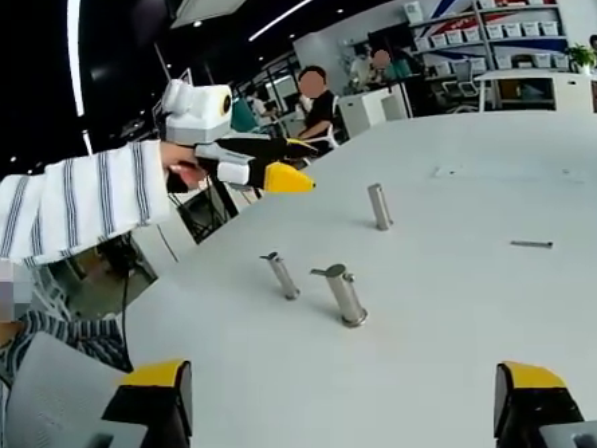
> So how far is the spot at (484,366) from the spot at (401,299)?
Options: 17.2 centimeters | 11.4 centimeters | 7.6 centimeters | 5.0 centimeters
11.4 centimeters
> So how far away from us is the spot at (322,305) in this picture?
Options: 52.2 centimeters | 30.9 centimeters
30.9 centimeters
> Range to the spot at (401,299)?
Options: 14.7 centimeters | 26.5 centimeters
26.5 centimeters
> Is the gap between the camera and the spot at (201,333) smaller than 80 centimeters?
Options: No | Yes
Yes
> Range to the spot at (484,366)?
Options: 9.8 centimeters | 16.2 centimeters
16.2 centimeters
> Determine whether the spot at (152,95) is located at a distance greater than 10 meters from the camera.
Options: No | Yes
No
